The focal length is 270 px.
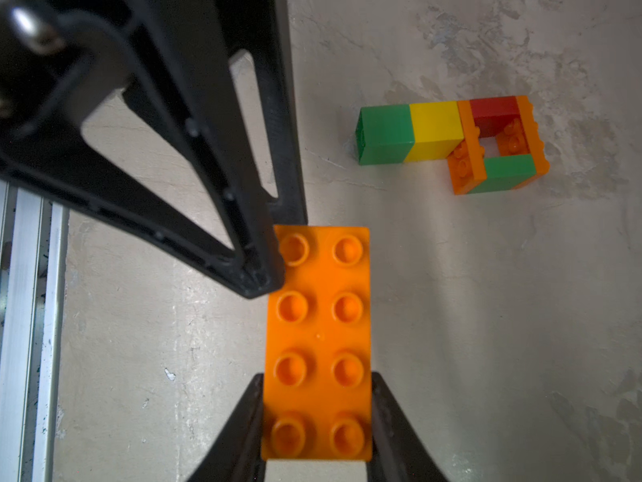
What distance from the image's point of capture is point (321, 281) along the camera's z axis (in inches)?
3.61

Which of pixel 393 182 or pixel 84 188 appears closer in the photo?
pixel 84 188

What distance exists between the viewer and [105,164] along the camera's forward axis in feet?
0.229

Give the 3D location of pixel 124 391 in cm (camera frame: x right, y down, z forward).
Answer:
(-14.6, 10.4, 20.0)

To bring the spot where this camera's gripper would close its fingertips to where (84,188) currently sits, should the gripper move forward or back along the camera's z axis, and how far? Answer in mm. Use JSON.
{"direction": "back", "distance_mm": 32}

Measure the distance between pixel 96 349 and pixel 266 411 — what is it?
7.97 inches

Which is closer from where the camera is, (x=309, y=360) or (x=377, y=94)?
(x=309, y=360)

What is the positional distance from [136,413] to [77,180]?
0.669 ft

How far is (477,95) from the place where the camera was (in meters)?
0.259

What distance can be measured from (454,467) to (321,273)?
0.661 ft

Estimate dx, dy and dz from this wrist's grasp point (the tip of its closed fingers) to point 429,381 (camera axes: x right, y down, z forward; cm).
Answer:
(8.3, 5.0, 11.3)

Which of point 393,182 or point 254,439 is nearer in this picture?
point 254,439

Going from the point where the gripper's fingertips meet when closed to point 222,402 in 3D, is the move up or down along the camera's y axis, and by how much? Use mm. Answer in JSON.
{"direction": "down", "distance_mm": 62}

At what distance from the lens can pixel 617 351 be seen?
21.9 centimetres

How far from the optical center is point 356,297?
8.8 centimetres

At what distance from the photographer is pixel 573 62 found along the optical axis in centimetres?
27.0

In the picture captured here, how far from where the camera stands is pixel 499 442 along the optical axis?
20.3cm

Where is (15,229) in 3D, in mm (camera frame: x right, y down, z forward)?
(-255, -9, 220)

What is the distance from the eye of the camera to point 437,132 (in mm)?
214

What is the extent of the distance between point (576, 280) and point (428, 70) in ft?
0.708

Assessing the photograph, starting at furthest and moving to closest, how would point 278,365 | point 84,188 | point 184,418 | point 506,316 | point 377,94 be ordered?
point 377,94 → point 506,316 → point 184,418 → point 278,365 → point 84,188

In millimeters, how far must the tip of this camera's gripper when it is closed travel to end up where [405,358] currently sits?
138

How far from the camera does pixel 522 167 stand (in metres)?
0.211

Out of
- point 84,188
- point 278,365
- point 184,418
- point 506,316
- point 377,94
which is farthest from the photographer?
point 377,94

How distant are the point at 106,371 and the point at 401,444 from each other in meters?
0.233

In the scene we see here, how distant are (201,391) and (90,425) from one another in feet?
0.269

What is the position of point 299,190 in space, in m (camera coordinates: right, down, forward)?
(-0.009, -0.019, 0.110)
